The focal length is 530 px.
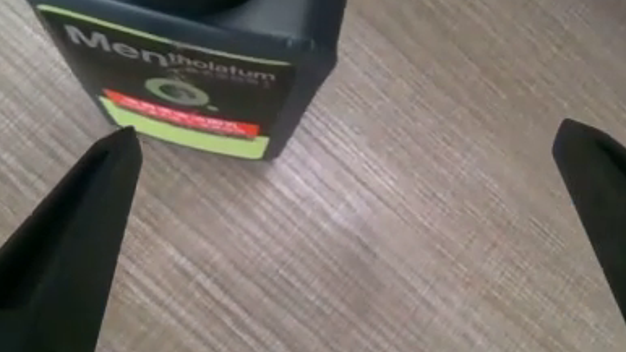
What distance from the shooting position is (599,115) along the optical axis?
0.770ft

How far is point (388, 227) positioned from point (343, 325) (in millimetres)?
40

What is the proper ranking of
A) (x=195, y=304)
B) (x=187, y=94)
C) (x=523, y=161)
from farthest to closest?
(x=523, y=161) → (x=195, y=304) → (x=187, y=94)

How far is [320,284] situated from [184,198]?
0.189 ft

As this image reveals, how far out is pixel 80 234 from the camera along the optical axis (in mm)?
91

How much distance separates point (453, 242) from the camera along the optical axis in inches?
8.16

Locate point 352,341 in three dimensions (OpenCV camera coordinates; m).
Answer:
(0.014, 0.059, 0.191)

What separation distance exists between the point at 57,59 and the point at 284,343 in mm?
130

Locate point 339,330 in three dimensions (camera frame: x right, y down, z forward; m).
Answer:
(0.009, 0.055, 0.190)

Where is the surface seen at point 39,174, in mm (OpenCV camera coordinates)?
(-94, -1, 179)

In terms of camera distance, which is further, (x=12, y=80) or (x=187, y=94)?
(x=12, y=80)

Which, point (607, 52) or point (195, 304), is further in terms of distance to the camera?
point (607, 52)

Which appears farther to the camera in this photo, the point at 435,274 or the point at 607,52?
the point at 607,52

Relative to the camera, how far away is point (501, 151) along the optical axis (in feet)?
0.724

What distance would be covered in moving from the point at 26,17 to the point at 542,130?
209mm

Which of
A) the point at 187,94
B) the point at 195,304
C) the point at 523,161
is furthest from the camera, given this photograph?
the point at 523,161

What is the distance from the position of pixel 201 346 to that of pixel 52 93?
0.103 meters

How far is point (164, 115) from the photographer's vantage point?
164 mm

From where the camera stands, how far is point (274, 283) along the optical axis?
0.189 m

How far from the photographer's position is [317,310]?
190 millimetres

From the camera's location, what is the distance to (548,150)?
8.87 inches

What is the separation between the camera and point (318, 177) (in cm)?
20.1

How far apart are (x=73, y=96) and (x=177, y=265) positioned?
0.071 meters
